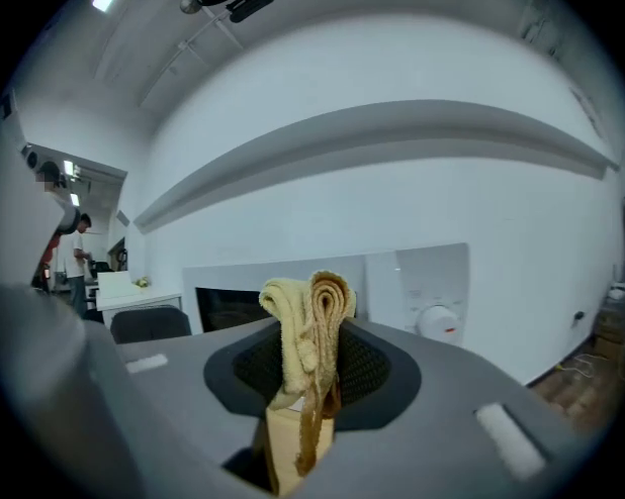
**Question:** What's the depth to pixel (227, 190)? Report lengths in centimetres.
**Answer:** 78.0

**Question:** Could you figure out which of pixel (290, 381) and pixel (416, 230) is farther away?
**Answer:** pixel (416, 230)

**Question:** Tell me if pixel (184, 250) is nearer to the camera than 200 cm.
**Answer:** Yes.

